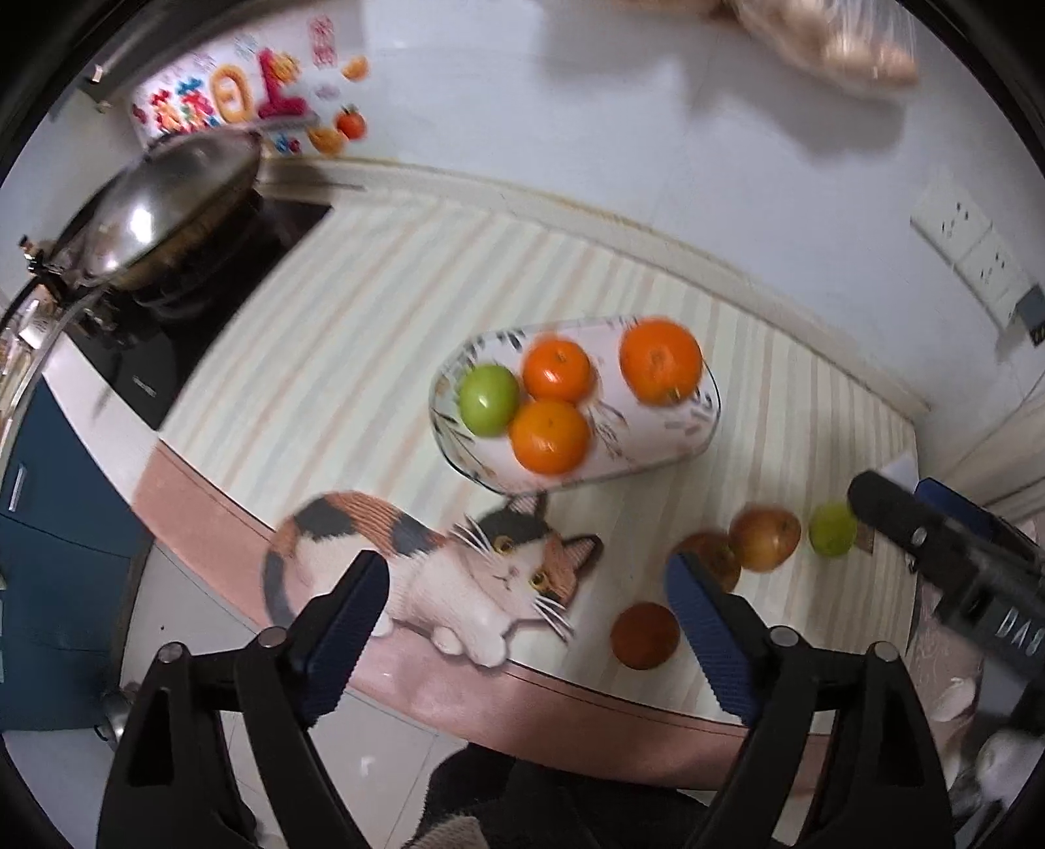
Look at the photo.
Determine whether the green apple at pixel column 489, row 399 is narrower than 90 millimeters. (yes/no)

yes

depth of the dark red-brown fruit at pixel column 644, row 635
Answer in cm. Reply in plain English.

The camera is separated from the dark red-brown fruit at pixel column 644, row 635 by 26.5 centimeters.

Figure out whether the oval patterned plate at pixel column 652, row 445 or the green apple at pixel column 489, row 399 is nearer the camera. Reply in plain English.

Between the green apple at pixel column 489, row 399 and the oval patterned plate at pixel column 652, row 445, the one more in the foreground is the green apple.

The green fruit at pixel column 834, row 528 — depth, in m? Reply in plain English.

Relative to the camera, the green fruit at pixel column 834, row 528 sits at a depth of 0.313 meters.

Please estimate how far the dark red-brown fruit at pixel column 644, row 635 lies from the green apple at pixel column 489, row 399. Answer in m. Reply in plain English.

The 3D distance between the dark red-brown fruit at pixel column 644, row 635 and the green apple at pixel column 489, row 399 comes to 0.218 meters.

